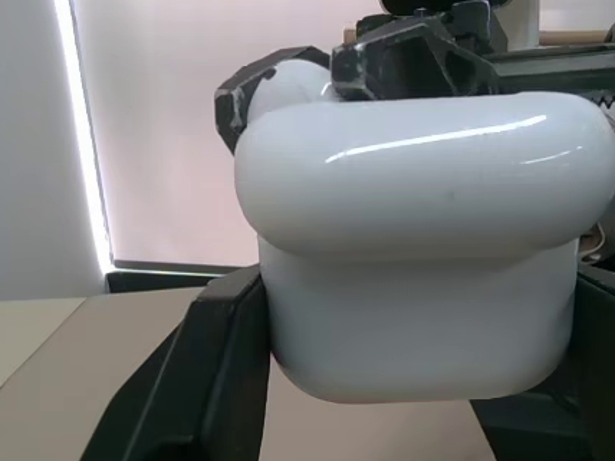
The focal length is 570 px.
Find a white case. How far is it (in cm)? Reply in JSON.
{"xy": [427, 241], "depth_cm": 7.4}
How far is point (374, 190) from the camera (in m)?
0.070
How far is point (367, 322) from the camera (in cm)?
8.7
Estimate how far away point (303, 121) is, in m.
0.073
